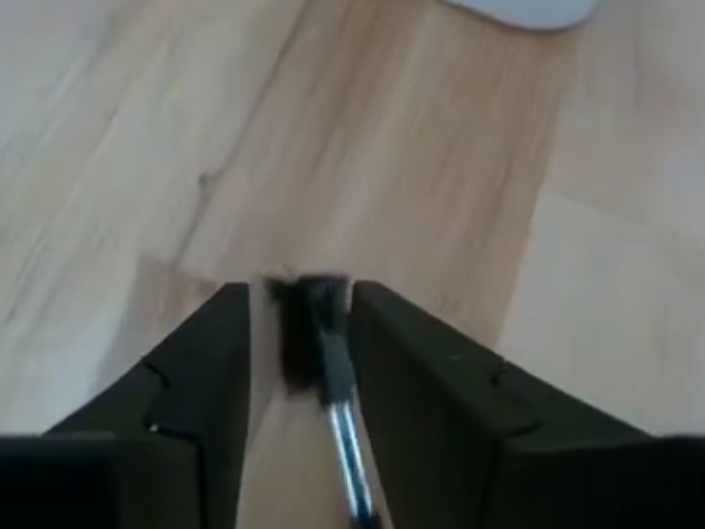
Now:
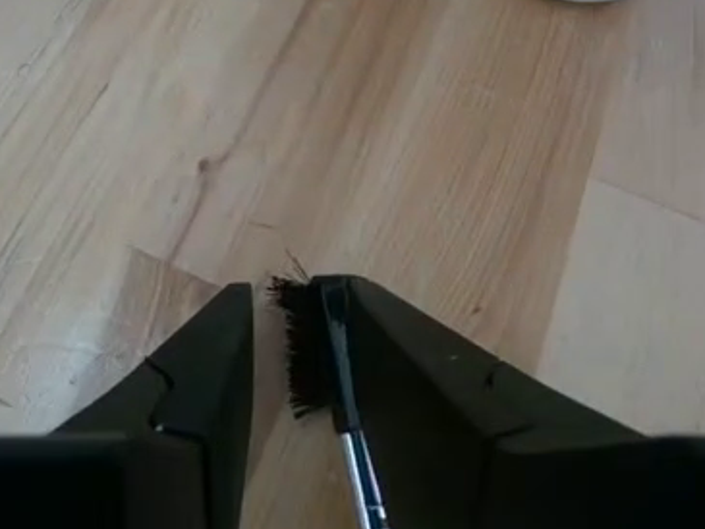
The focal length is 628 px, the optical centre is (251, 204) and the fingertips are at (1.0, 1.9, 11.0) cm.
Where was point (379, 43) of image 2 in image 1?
[356, 67]
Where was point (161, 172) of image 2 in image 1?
[166, 186]
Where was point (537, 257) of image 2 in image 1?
[497, 257]
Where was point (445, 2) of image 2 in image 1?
[415, 30]
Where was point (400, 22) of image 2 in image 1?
[375, 48]
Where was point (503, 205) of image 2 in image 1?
[466, 211]
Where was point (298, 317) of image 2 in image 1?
[288, 313]
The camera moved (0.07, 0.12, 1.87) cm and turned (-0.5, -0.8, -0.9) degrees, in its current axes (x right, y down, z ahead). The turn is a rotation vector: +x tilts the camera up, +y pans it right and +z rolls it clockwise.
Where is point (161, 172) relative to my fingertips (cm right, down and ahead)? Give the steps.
In image 1: (166, 186)
Lens distortion: small
Corrected for the turn = (166, 186) rotated by (0.5, 0.8, 0.9) degrees = (175, 179)
Shift in x = 175 - 161 = 14 px
Pixels from centre = 175 - 251 = -76 px
Depth = (focal length · move right - pixels from centre · move ahead) / shift = (628 · 0.07 - (-76) · 1.87) / 14 = (43.96 - (-142.12)) / 14 = 186.08 / 14 = 13.3 cm
Right of the camera = (x - centre x) · depth / focal length = (161 - 251) · 13.3 / 628 = -1.9 cm
Down from the camera = (y - centre y) · depth / focal length = (172 - 204) · 13.3 / 628 = -0.7 cm
From the fingertips = (right, down, depth) - fingertips = (-1.9, -0.7, 13.3) - (1.0, 1.9, 11.0) = (-2.9, -2.6, 2.3) cm
Is that point where the fingertips would close? no
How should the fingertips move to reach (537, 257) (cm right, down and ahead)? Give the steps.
In image 1: (497, 257)
Lens distortion: small
Corrected for the turn = (497, 257) rotated by (0.5, 0.8, 0.9) degrees = (506, 256)
Shift in x = 506 - 537 = -31 px
Pixels from centre = 506 - 251 = 255 px
Depth = (focal length · move right - pixels from centre · move ahead) / shift = (628 · 0.07 - 255 · 1.87) / (-31) = (43.96 - 476.85) / (-31) = -432.89 / (-31) = 14.0 cm
Right of the camera = (x - centre x) · depth / focal length = (537 - 251) · 14.0 / 628 = 6.4 cm
Down from the camera = (y - centre y) · depth / focal length = (257 - 204) · 14.0 / 628 = 1.2 cm
From the fingertips = (right, down, depth) - fingertips = (6.4, 1.2, 14.0) - (1.0, 1.9, 11.0) = (5.4, -0.7, 3.0) cm
Is that point where the fingertips would close? no
